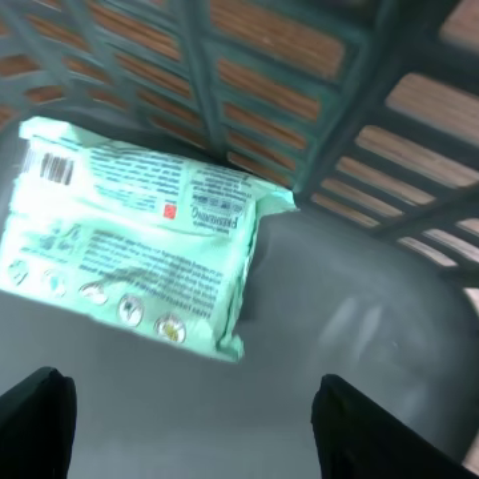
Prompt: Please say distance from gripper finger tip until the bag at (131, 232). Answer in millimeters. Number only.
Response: 97

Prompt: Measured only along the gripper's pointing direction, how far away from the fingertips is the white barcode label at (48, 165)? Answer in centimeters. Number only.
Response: 11.7

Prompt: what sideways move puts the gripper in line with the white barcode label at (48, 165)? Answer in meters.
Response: left: 0.063

